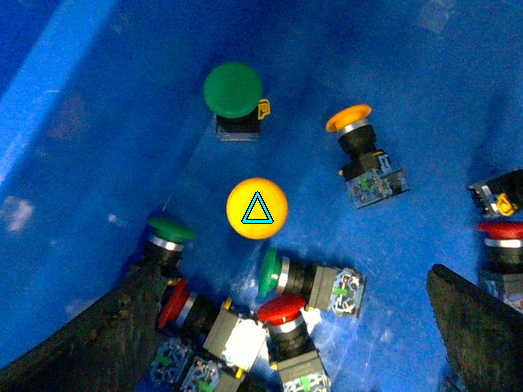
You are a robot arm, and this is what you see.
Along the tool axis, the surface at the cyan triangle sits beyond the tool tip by 0.093 meters.
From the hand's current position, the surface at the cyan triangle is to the left.
